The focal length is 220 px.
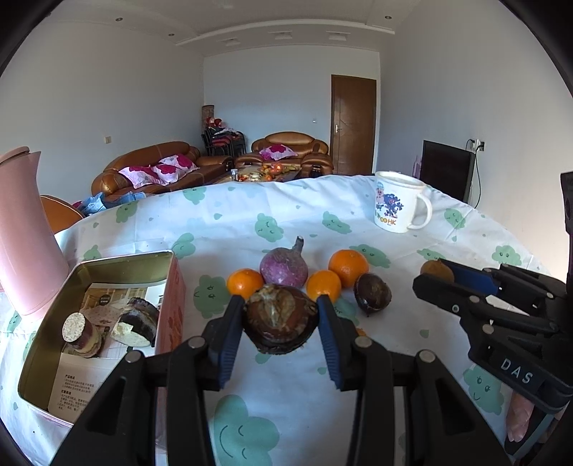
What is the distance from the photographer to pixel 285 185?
1.353 feet

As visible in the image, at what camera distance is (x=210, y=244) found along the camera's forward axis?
32.0 cm

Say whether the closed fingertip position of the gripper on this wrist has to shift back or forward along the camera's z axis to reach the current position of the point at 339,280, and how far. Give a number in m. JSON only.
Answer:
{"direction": "forward", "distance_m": 0.085}

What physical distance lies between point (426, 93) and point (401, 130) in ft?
3.031

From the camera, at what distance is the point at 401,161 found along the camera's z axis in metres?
2.722

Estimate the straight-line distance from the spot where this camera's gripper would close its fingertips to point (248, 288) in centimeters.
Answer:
8.4

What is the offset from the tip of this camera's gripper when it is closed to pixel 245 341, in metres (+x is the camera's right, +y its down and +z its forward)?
(-0.031, 0.051, 0.049)

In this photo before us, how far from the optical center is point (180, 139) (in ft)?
10.612

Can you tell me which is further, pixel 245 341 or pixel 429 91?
pixel 429 91

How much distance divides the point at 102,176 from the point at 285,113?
3.309 metres

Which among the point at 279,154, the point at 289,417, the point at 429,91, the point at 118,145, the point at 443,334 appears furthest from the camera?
the point at 279,154

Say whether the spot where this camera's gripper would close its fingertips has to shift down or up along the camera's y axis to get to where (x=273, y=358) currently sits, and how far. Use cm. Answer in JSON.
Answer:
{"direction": "down", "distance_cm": 5.9}

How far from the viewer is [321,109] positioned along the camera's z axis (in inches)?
139.03

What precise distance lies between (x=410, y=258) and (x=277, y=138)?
380.6 centimetres

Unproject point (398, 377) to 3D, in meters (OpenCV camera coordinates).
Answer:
(0.044, 0.049, 0.061)

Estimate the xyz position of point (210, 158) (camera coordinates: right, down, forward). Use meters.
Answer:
(-1.136, -1.410, 3.228)

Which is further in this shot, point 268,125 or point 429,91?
point 268,125

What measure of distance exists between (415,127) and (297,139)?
6.644ft

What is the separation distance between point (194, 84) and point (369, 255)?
4.679 meters

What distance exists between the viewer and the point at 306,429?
110mm

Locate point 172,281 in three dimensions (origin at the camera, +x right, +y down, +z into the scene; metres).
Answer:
(-0.103, 0.035, 0.188)

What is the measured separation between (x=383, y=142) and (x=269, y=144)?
2.102 meters

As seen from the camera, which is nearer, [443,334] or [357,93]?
[443,334]

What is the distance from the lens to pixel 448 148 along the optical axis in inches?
46.18

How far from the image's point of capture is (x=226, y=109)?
371.5cm

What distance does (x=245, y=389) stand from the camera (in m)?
0.139

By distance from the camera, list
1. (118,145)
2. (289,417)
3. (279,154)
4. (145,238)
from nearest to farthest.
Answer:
(289,417) → (145,238) → (118,145) → (279,154)
